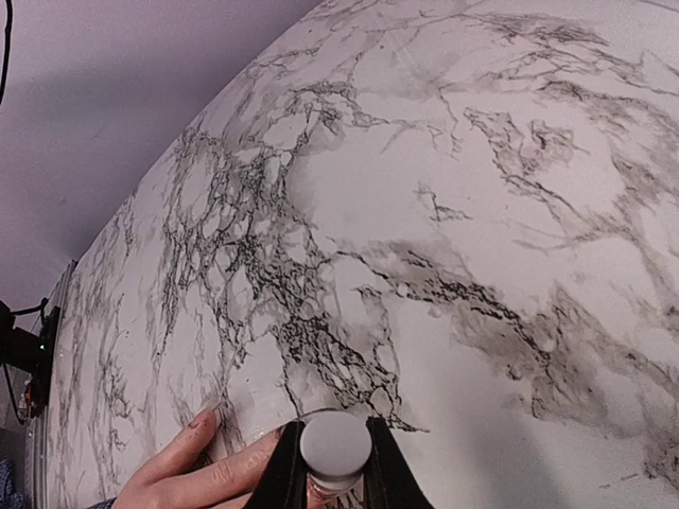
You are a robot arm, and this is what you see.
Of the surface at <57, 231> and the surface at <430, 367>, the shallower in depth is the surface at <430, 367>.
Between the surface at <370, 15> and the surface at <141, 179>, the distance is 16 inches.
Measured from the camera, the farther of the surface at <418, 427> and the surface at <370, 15> is the surface at <370, 15>.
The image puts the surface at <612, 416> at a depth of 3 inches.
The estimated distance from the surface at <430, 367> to the surface at <57, 231> is 27 inches.
The camera is separated from the surface at <29, 173> by 18 inches.
